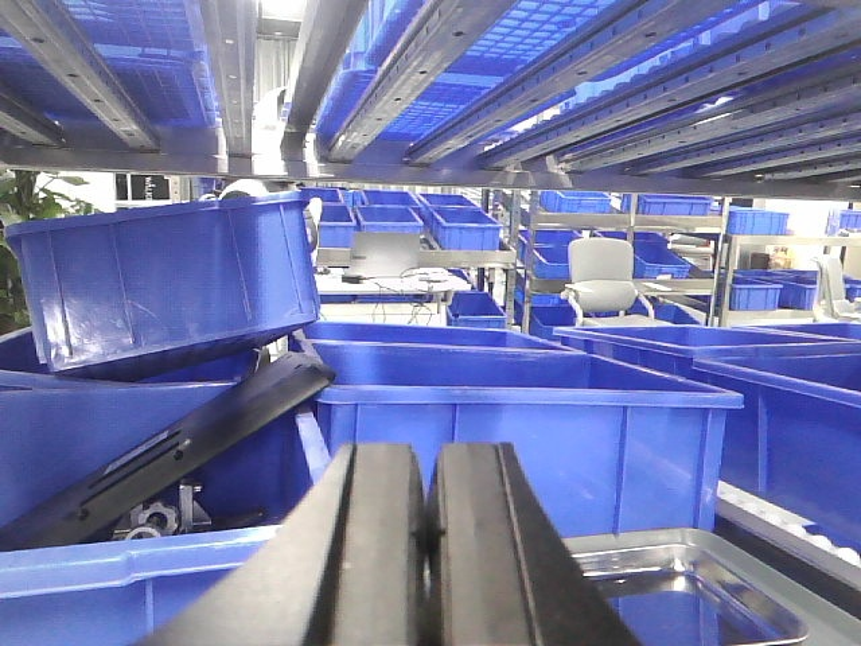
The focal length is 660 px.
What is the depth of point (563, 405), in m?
0.699
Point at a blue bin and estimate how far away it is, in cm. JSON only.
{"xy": [156, 290], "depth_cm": 79.2}
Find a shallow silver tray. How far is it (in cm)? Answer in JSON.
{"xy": [682, 586], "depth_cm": 64.9}
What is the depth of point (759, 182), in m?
1.423
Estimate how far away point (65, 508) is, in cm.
59.3
